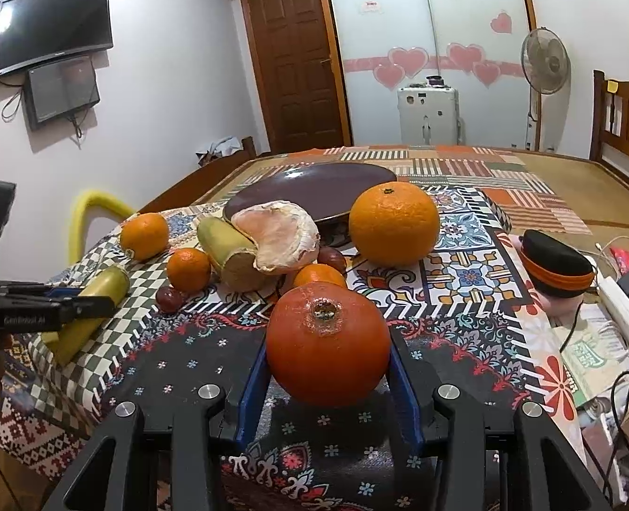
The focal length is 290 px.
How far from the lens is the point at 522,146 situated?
165.8 cm

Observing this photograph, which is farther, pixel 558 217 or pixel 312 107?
pixel 312 107

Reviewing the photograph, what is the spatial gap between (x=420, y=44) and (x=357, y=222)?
209.4 cm

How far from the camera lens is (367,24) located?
1.546 metres

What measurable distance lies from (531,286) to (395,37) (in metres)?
2.134

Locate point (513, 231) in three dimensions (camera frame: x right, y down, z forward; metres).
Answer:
(0.444, -0.058, 0.538)

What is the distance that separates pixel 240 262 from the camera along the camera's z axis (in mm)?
191

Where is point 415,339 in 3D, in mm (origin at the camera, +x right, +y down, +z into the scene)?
(55, 46, 149)

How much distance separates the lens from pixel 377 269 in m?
0.211

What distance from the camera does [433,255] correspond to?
8.30 inches

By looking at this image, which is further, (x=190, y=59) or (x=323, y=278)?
(x=190, y=59)

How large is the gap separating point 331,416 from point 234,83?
287.6cm

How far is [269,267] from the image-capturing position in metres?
0.171

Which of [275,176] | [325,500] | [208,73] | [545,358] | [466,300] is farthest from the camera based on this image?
[208,73]

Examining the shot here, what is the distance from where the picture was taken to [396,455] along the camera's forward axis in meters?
0.095

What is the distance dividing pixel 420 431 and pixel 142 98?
194.0 cm

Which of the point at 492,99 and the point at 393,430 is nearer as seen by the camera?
the point at 393,430

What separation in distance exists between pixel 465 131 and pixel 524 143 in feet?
1.617

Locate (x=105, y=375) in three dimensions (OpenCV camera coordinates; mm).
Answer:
(-149, 83, 152)

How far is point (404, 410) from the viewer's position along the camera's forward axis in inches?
2.94

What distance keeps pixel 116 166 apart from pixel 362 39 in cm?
178.4

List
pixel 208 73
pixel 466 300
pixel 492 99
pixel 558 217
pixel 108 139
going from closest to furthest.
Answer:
pixel 466 300
pixel 558 217
pixel 108 139
pixel 492 99
pixel 208 73

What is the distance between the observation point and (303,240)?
178 millimetres
